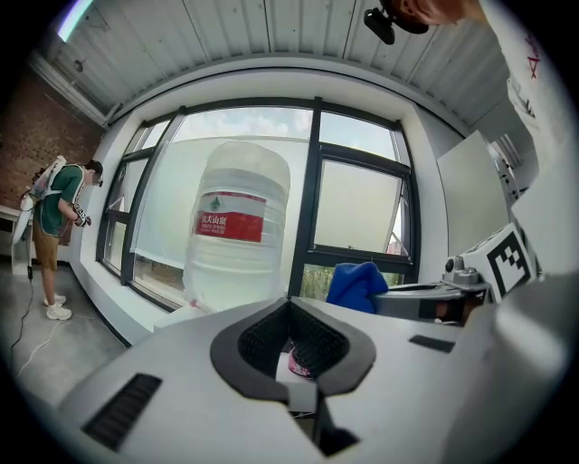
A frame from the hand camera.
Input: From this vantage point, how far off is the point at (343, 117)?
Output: Around 113.0 cm.
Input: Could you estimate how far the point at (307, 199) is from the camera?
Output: Around 88.2 cm.
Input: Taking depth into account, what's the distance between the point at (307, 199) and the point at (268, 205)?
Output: Around 62.0 cm.
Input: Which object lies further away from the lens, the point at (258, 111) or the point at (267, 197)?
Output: The point at (258, 111).
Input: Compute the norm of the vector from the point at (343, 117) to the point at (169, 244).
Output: Around 208.8 cm.
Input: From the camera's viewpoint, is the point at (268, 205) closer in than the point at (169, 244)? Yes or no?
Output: Yes.
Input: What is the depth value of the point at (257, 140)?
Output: Around 108.8 cm.
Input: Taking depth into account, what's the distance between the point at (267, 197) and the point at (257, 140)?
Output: Around 111.6 cm.
